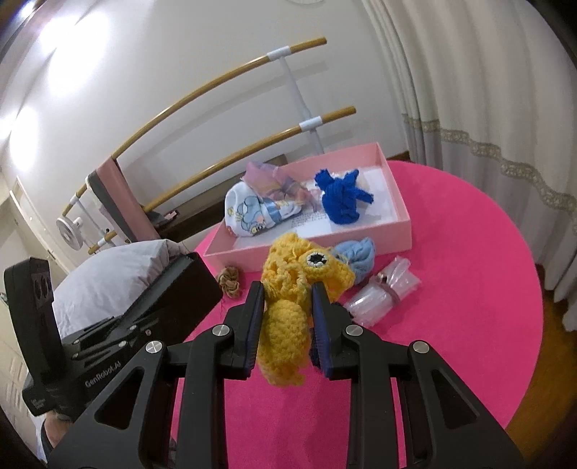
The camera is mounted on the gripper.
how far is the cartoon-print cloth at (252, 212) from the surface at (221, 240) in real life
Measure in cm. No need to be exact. 8 cm
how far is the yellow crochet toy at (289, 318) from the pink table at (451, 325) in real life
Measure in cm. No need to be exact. 17 cm
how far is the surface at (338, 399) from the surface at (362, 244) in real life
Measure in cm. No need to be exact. 16 cm
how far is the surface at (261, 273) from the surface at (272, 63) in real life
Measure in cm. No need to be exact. 148 cm
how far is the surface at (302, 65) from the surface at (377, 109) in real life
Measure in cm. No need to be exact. 67 cm
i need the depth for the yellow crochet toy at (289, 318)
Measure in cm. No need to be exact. 11 cm
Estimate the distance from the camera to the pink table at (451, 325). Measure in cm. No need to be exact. 16 cm
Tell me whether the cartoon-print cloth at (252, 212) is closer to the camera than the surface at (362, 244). no
